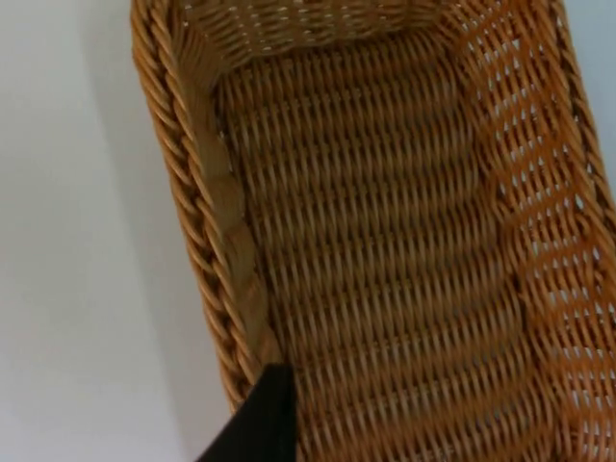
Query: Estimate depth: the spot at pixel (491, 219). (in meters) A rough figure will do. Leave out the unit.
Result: 0.31
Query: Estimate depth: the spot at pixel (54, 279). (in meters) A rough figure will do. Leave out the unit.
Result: 0.28
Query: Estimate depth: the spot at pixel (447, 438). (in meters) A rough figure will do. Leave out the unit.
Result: 0.29
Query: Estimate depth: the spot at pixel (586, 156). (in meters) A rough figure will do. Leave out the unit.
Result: 0.27
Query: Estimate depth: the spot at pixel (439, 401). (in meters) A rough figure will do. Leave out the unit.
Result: 0.29
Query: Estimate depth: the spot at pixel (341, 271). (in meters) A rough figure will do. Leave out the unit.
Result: 0.29
